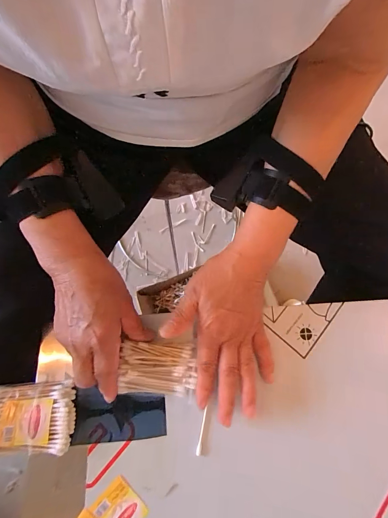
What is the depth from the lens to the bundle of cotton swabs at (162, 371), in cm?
30.7
